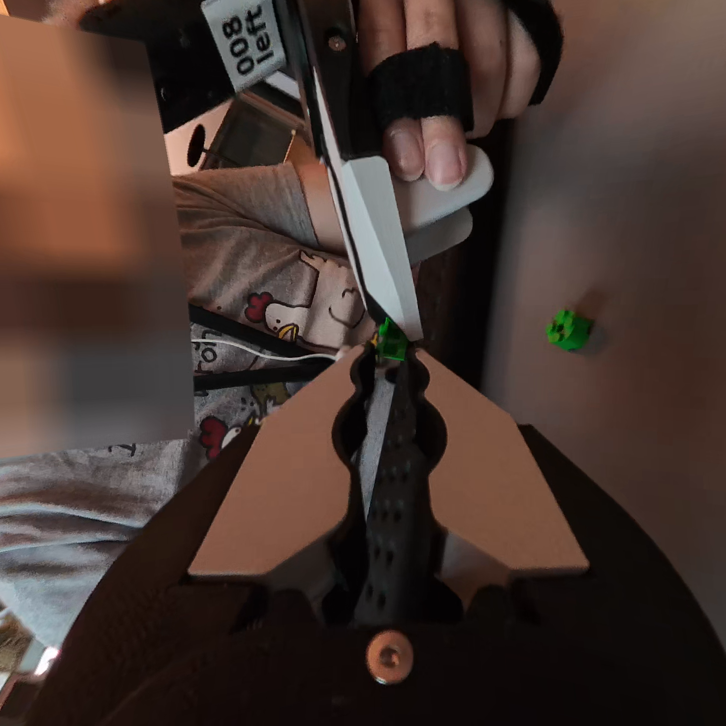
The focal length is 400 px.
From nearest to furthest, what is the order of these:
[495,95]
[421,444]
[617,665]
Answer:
[617,665], [421,444], [495,95]

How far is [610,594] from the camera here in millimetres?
56

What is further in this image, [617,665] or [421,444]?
[421,444]

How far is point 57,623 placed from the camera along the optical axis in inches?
11.33

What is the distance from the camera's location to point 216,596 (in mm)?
61

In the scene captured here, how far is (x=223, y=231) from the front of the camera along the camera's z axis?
0.395 meters

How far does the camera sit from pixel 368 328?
1.314 ft

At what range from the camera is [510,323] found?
0.226 metres

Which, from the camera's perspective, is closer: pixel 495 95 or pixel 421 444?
pixel 421 444

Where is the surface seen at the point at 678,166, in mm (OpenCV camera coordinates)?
(128, -80, 154)

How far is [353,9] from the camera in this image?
16.6 cm

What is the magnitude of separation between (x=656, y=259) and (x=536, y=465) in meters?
0.122

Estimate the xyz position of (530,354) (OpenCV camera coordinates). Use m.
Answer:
(0.088, -0.004, 0.200)

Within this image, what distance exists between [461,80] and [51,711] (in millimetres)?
186

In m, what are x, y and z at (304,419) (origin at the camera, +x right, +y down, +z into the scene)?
(-0.014, 0.014, 0.098)

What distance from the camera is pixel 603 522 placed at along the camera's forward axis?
6.6 cm

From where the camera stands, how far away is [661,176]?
160mm

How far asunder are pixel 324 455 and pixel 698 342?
0.415 feet

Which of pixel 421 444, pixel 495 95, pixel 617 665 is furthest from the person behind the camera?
pixel 495 95

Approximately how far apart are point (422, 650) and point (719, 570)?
10.1 cm

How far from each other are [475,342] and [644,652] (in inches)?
7.88

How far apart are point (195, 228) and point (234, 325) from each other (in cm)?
11.4

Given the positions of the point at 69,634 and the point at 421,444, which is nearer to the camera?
the point at 69,634
